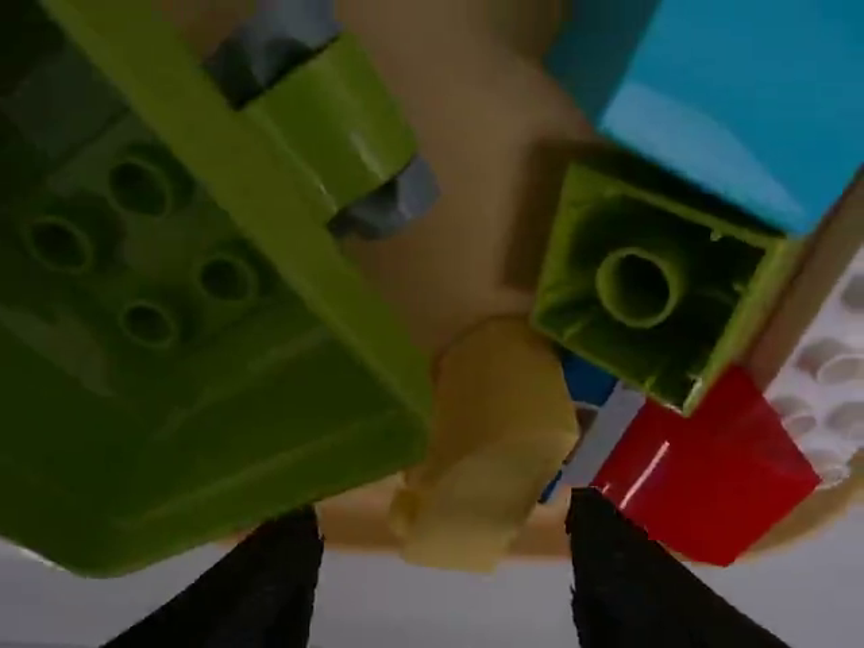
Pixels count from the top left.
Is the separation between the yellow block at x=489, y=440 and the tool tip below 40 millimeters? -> yep
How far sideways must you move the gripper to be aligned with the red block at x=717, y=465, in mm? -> right 53
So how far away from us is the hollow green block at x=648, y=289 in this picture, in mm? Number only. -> 87
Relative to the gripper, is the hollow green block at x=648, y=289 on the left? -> nope
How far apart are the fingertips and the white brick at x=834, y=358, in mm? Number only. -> 86
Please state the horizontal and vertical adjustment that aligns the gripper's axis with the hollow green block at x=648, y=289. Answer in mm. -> right 33, up 40
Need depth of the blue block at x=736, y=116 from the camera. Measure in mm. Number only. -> 58
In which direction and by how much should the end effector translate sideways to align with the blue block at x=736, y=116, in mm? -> right 32
